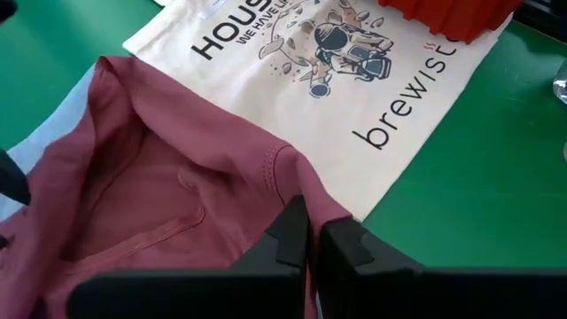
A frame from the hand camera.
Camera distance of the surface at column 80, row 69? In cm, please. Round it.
Maybe 33 cm.
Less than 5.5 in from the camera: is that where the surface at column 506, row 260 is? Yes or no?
No
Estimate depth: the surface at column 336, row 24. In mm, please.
It's about 323 mm away.
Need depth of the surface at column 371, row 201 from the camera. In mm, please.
That's 240 mm.
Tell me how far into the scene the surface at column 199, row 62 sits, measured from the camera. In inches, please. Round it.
13 in.
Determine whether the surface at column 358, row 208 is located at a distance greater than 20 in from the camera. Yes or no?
No
